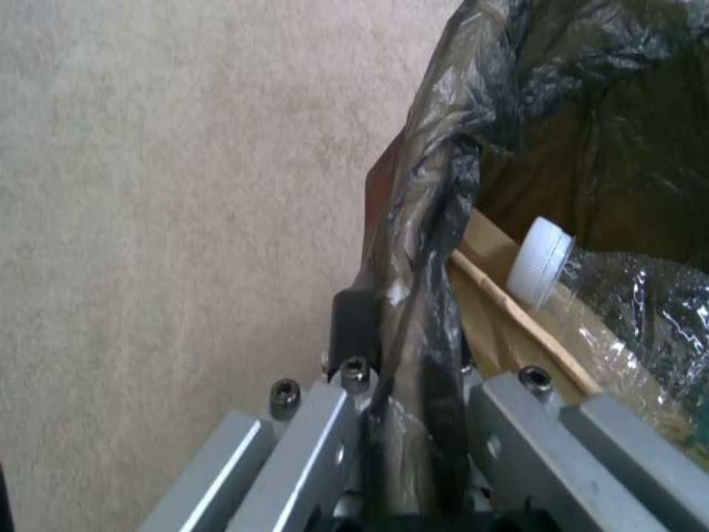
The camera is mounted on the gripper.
Q1. Is the spot at pixel (582,227) more remote from the camera than the spot at pixel (235,45)? Return JSON.
A1. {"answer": false}

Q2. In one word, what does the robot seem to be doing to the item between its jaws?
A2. Grasping

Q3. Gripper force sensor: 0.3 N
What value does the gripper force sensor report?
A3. The gripper force sensor reports 0.3 N.

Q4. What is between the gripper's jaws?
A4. Bin rim with dark plastic liner

Q5. Which is farther from the spot the photo was taken from, the spot at (517,118) or the spot at pixel (69,184)? Return JSON.
A5. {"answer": "spot at pixel (69,184)"}

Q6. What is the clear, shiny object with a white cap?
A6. A plastic bottle

Q7. Depth estimate for the spot at pixel (549,190), please. (in millimeters) Return JSON.
A7. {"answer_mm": 227}

